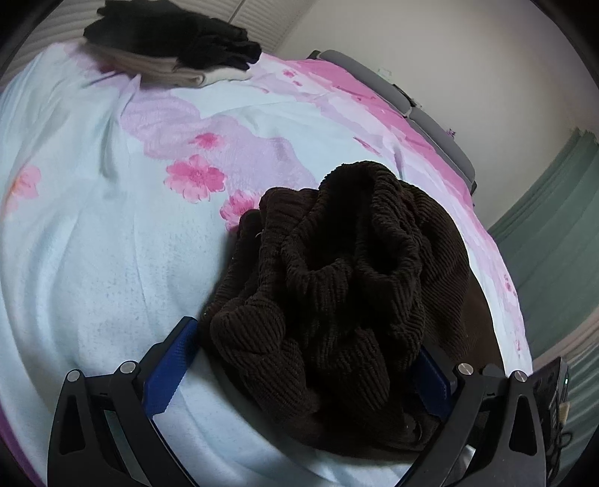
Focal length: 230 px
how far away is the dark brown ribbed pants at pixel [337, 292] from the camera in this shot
2.9 in
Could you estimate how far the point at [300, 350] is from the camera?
3.0 in
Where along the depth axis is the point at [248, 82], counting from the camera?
14.2 in
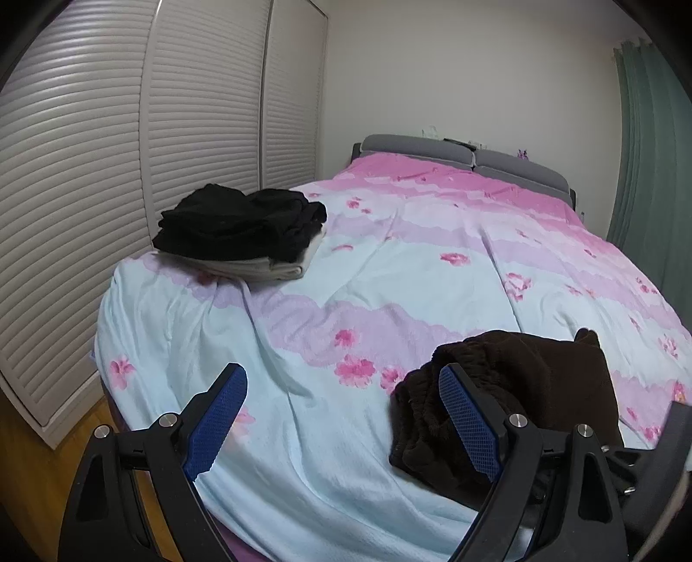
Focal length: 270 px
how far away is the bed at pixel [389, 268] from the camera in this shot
19.3 in
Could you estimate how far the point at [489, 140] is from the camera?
69.4 in
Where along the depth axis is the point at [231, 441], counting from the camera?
8.1 in
